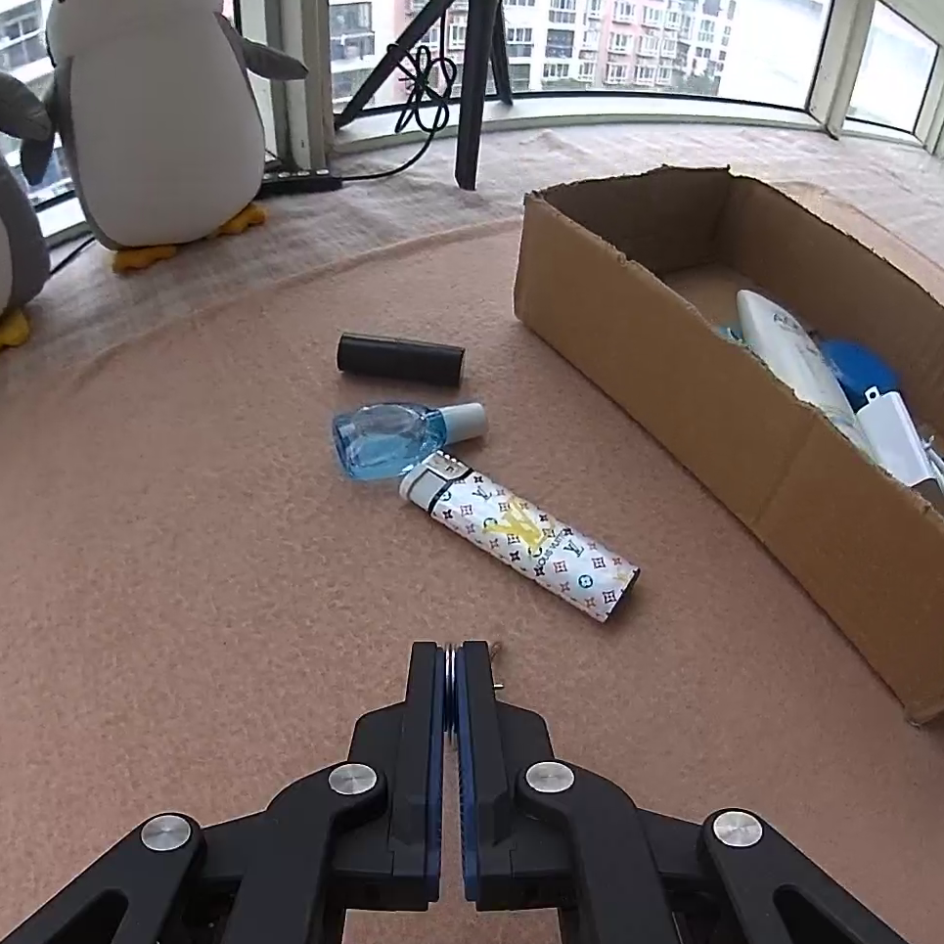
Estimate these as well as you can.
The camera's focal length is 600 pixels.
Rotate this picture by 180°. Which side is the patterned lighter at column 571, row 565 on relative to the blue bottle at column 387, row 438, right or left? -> Left
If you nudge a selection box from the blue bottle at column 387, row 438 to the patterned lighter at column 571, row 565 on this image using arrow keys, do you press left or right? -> Right
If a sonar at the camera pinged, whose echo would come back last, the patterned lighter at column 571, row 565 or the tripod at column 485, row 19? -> The tripod
